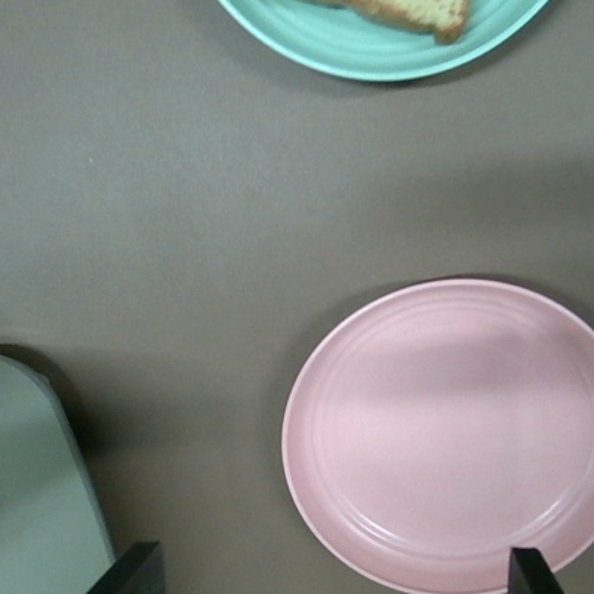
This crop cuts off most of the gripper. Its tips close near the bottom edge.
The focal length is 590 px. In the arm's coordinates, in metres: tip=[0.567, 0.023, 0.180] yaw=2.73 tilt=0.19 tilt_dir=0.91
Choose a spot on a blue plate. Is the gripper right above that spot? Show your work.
Blue plate: at (334, 42)
Spot straight below the gripper: (371, 381)
Error right in the image ≈ -0.014 m
Error up in the image ≈ 0.177 m
Image right, in the arm's axes = (cos(yaw), sin(yaw)) = (cos(2.73), sin(2.73)) = (-0.916, 0.400)
Image up, in the arm's axes = (-sin(yaw), cos(yaw)) = (-0.400, -0.916)
Move = error right · image right + error up · image up = -0.014 · (-0.916, 0.400) + 0.177 · (-0.400, -0.916) = (-0.058, -0.168) m
Goal = tip + move = (0.567, 0.023) + (-0.058, -0.168) = (0.509, -0.145) m
Distance to move = √((-0.058)² + (-0.168)²) = 0.178 m
Lined up (within 0.02 m)? 0.178 ≥ 0.02, so no
